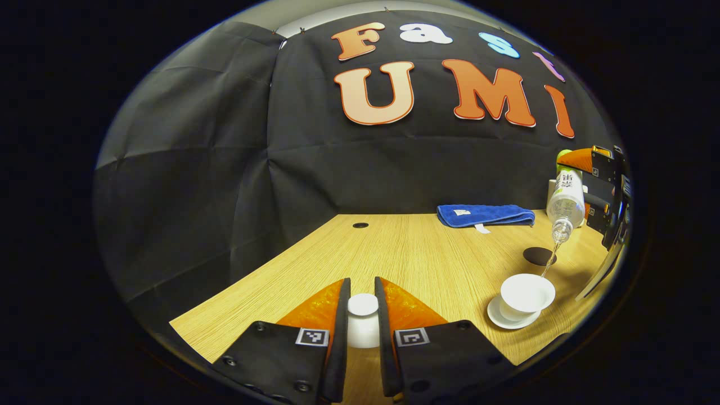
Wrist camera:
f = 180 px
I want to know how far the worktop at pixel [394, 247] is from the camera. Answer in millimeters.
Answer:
432
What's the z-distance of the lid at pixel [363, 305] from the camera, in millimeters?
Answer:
102
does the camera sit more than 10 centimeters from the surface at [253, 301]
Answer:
yes
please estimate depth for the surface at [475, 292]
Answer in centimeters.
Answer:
21.6
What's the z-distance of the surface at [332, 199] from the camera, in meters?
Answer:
0.722
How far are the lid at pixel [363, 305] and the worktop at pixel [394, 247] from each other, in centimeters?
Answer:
34.3
